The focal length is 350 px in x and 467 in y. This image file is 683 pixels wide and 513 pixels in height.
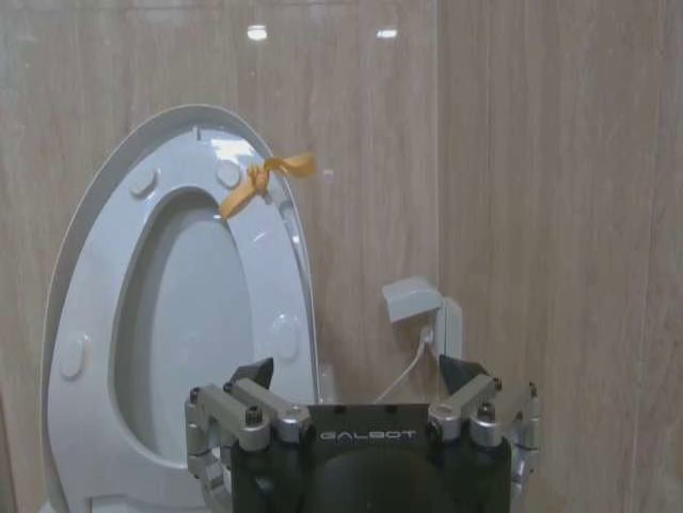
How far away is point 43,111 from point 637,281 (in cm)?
98.1

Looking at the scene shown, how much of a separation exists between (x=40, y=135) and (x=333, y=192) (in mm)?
605

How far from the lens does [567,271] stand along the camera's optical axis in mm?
355

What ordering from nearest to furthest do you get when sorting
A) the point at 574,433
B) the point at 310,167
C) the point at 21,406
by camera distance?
the point at 574,433
the point at 310,167
the point at 21,406

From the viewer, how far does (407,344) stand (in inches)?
29.20

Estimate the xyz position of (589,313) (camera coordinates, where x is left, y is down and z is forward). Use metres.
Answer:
(-0.234, 0.036, 0.325)

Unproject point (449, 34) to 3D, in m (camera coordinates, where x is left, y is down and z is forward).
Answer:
(-0.206, -0.335, 0.668)

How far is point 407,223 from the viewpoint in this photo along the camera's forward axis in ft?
2.449

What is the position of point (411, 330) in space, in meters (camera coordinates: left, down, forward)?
(-0.145, 0.108, 0.744)

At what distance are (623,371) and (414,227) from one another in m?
0.483

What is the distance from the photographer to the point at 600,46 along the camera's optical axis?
1.024 feet

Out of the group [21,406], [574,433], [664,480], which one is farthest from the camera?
[21,406]

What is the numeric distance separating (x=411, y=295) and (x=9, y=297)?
0.802 metres

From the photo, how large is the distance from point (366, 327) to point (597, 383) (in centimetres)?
47.3

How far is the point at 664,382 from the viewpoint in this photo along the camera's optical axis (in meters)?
0.255

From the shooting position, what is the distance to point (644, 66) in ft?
0.890

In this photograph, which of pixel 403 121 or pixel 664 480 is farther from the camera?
pixel 403 121

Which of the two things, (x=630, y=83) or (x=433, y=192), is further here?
(x=433, y=192)

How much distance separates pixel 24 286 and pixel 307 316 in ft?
2.165

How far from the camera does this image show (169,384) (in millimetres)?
515

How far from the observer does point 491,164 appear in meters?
0.513

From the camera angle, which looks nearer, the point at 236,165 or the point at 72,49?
the point at 236,165

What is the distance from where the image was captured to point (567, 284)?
35.5 cm
